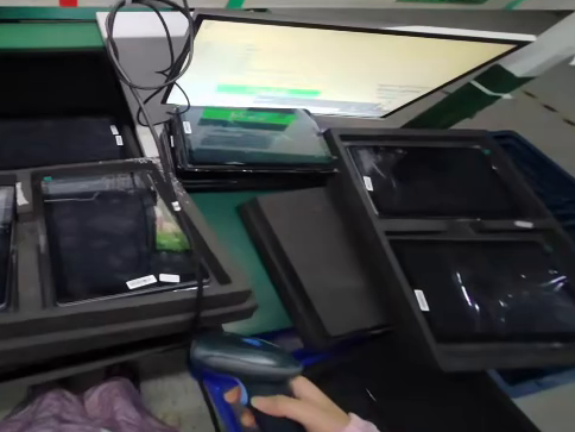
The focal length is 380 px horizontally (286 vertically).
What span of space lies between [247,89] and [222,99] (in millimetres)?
47

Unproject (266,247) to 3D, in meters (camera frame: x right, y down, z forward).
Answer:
(-0.037, 0.065, 0.677)

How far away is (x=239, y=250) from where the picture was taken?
0.683m

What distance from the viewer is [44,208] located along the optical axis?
42.9 centimetres

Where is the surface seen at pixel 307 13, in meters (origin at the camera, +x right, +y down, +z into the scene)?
(0.034, -0.309, 0.432)

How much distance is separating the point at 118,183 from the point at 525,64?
2.053 feet

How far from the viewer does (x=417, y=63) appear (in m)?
0.789

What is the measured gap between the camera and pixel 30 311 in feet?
1.015

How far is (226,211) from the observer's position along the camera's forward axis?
0.699 meters

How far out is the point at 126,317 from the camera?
14.16 inches

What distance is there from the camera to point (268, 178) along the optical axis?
65.7 centimetres

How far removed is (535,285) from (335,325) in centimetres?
30.6

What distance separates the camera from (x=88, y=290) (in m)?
0.365

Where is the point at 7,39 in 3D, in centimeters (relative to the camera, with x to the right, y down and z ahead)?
(-63.5, -54.6, 66.1)

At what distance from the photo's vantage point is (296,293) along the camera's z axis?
65.0 centimetres
